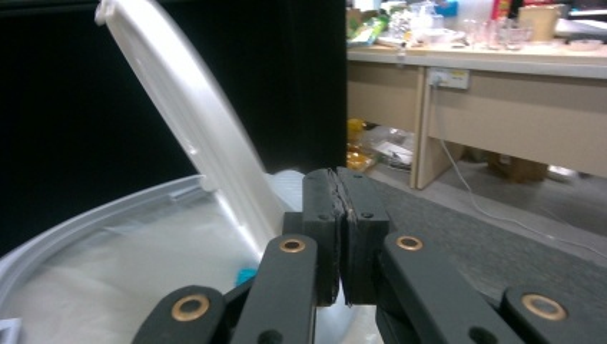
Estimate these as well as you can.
Q1. From where this photo was taken, how far away is the spot at (392, 108), in metres? No need to be exact.
A1. about 1.7 metres

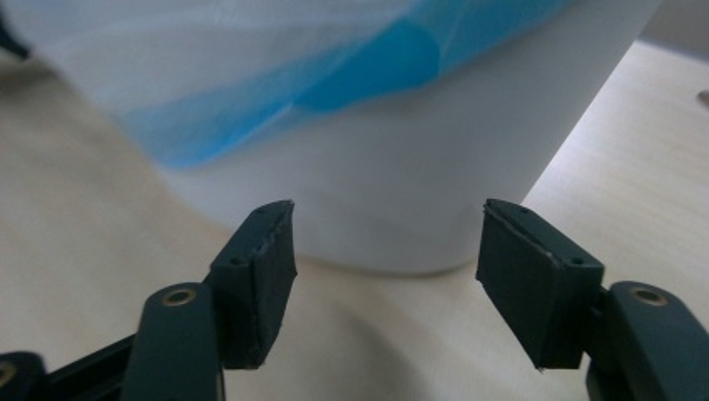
Q2. From where this photo was taken, how far away is the spot at (661, 281), in metres? No need to be exact.
A2. about 0.2 metres

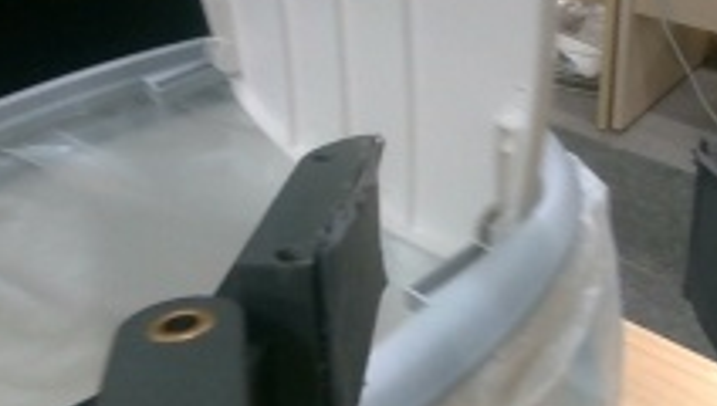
Q3. From where this photo was taken, how far away is the spot at (207, 133), in metres? No need to be exact.
A3. about 0.3 metres

